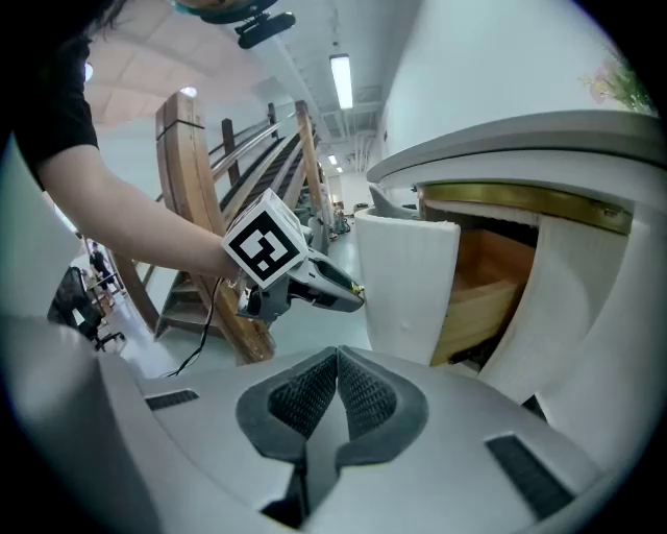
**Question:** Tell me the distance from the viewpoint to pixel column 354, row 274. Measure in cm. A rough figure will do.
**Answer:** 172 centimeters

**Question:** Work out how far pixel column 341, row 229 is from pixel column 359, row 328. Measure in cm. A rough figure will do.
**Answer:** 283 centimeters

**Question:** Now determine: pixel column 278, row 186 or pixel column 388, row 144, which is farther from the camera?
**Answer:** pixel column 388, row 144

**Question:** How far off is pixel column 266, row 269 from whoever took this picture (cm)? A rough figure will do.
**Answer:** 15 centimeters

**Question:** dist pixel column 391, row 162 to pixel column 266, row 269 (cm)? A rough figure will do.
**Answer:** 17 centimeters

**Question:** i need the depth for pixel column 391, row 162
Measure in cm. A rough figure will do.
**Answer:** 14 centimeters

**Question:** Would you say pixel column 341, row 229 lies more than 670 centimeters from where the camera is? Return a boolean.
**Answer:** false

**Question:** How much distance lies between pixel column 354, row 274 and pixel column 278, row 186, point to point (cm)? A rough figure will do.
**Answer:** 115 centimeters

